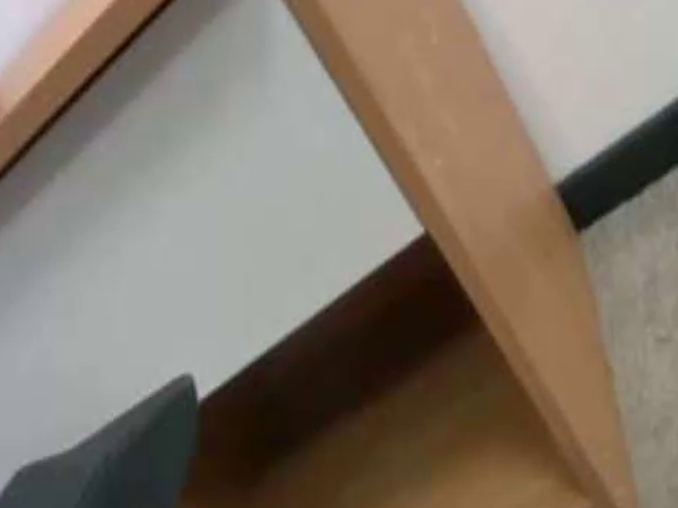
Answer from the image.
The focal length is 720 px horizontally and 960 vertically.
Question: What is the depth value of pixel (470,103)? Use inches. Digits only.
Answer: 23.3

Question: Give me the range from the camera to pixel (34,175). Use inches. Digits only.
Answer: 16.0

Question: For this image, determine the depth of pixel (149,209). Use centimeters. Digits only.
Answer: 41.7

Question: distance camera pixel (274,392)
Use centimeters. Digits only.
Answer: 83.8

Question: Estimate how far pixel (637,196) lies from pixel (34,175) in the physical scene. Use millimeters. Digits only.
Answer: 604

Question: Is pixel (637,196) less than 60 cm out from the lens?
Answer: No

